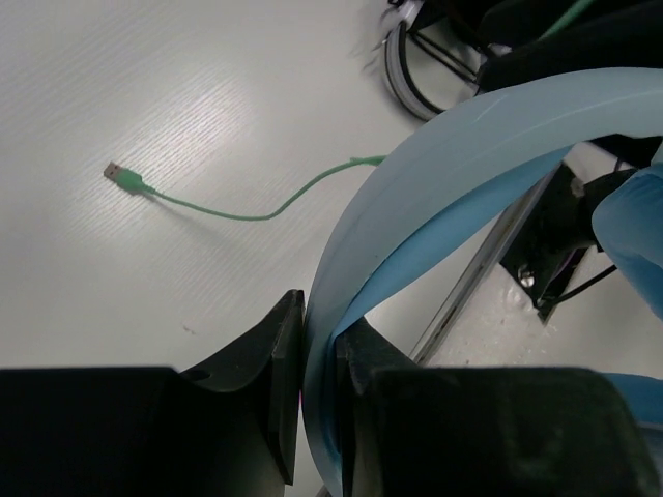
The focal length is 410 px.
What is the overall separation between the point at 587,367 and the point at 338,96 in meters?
0.47

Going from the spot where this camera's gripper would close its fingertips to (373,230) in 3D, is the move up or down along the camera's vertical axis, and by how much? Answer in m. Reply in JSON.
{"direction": "up", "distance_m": 0.022}

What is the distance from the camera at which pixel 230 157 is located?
38.0cm

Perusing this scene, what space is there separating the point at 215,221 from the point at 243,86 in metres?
0.14

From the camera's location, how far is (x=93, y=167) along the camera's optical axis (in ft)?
1.09

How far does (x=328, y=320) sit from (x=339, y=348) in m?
0.01

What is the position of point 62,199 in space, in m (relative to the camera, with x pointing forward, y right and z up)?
(0.320, -0.217, 0.044)

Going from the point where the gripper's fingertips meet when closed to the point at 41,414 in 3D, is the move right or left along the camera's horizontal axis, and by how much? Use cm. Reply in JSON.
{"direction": "left", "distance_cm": 1.7}

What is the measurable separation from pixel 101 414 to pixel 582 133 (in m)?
0.09

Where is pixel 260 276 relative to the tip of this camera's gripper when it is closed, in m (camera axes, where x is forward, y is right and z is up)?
(0.227, -0.063, -0.005)

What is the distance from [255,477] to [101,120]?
35.9cm

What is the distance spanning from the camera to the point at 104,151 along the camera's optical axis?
33.6 cm

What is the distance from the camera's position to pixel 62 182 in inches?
12.64

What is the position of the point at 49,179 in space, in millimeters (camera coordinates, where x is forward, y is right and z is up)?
(317, -226, 59)

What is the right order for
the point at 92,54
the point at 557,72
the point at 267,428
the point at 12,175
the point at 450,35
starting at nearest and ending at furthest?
1. the point at 267,428
2. the point at 557,72
3. the point at 12,175
4. the point at 92,54
5. the point at 450,35

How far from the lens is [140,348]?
328 millimetres

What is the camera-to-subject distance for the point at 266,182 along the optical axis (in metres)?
0.39

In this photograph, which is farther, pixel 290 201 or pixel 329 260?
pixel 290 201

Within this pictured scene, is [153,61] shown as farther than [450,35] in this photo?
No

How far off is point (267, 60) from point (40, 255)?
27.2cm

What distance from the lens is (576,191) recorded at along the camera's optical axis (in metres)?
0.53

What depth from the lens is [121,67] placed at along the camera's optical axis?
35.1cm

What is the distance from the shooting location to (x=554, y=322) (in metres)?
0.52

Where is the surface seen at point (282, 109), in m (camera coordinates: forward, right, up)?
(0.408, -0.053, 0.146)

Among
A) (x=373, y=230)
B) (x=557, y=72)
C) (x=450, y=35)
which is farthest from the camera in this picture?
(x=450, y=35)

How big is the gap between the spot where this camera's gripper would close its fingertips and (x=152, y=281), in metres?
0.24

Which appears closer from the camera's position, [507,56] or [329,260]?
[329,260]
